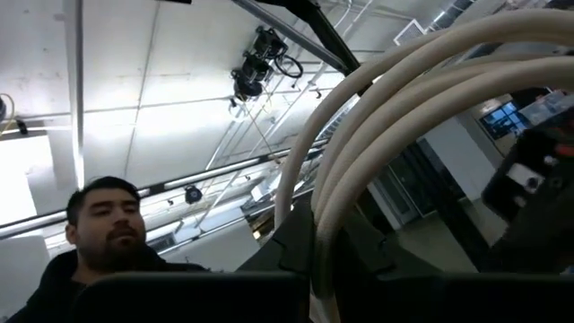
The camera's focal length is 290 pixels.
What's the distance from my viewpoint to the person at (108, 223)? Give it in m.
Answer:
0.629 metres
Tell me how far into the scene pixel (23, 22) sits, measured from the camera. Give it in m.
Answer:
1.755 metres
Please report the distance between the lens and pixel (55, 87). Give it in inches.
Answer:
84.2 inches
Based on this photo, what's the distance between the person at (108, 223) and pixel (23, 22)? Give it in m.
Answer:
1.945 metres
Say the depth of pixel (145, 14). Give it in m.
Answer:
2.086 metres
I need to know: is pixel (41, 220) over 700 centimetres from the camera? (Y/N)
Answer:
N
